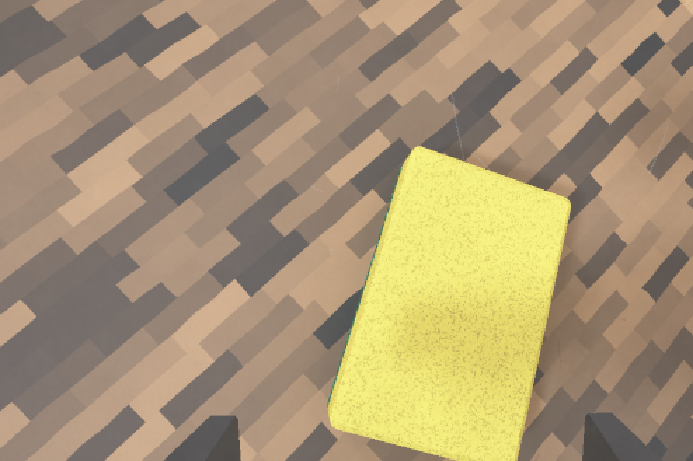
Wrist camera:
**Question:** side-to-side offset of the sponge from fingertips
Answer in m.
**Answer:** 0.013 m to the right

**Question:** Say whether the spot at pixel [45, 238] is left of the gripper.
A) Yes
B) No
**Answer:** A)

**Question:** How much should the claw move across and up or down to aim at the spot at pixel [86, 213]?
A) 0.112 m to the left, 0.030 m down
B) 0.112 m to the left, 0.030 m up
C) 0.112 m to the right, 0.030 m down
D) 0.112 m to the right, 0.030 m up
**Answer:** B)

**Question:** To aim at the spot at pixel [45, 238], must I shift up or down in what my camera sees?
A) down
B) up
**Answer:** B)

